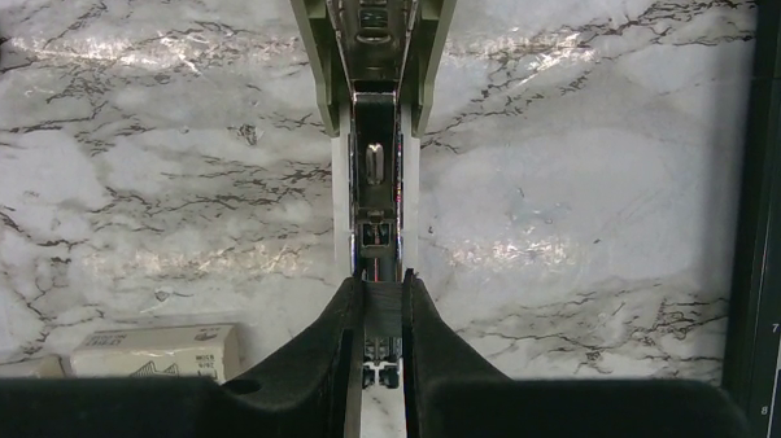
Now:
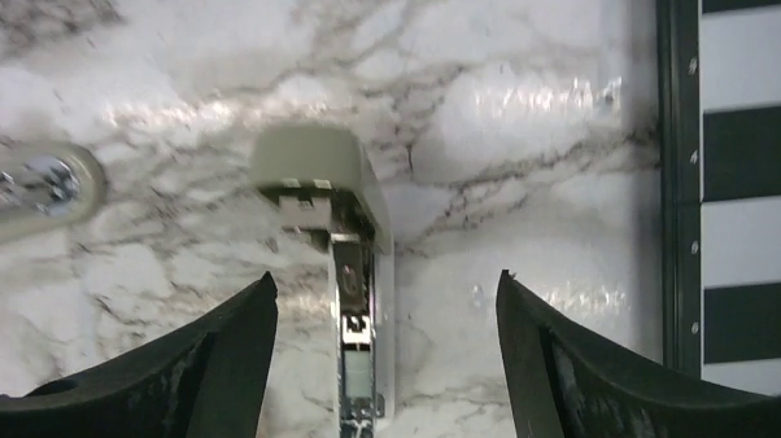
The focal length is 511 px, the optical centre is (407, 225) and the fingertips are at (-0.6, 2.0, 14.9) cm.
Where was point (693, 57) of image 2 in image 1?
out of view
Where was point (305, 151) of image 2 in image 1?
out of view
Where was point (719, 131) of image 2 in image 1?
out of view
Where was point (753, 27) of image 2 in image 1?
out of view
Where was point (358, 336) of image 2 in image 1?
[377, 249]
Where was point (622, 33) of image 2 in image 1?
out of view
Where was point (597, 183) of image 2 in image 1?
[673, 58]
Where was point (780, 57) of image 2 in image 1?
out of view
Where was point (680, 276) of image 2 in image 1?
[776, 172]
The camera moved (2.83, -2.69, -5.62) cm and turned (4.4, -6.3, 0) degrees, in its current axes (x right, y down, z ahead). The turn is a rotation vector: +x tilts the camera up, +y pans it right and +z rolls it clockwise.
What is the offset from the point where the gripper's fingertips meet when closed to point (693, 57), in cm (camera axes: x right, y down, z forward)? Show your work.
In image 1: out of view, so can't triangulate
Depth ≈ 19.6 cm
Right of the camera = (x − centre x) × depth ÷ focal length = (693 − 407) × 19.6 ÷ 511 = 11.0 cm
Down from the camera = (y − centre y) × depth ÷ focal length = (57 − 225) × 19.6 ÷ 511 = -6.4 cm
Offset = (right, down, depth) − fingertips = (11.0, -6.4, 19.6) − (-0.6, 2.0, 14.9) = (11.6, -8.4, 4.7) cm
If I closed now, would that point be between the fingertips? no
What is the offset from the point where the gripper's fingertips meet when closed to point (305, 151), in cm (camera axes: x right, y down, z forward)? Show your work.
In image 1: out of view, so can't triangulate
Depth ≈ 11.9 cm
Right of the camera = (x − centre x) × depth ÷ focal length = (305 − 407) × 11.9 ÷ 511 = -2.4 cm
Down from the camera = (y − centre y) × depth ÷ focal length = (151 − 225) × 11.9 ÷ 511 = -1.7 cm
Offset = (right, down, depth) − fingertips = (-2.4, -1.7, 11.9) − (-0.6, 2.0, 14.9) = (-1.8, -3.7, -3.0) cm
If I closed now, would that point be between the fingertips? no
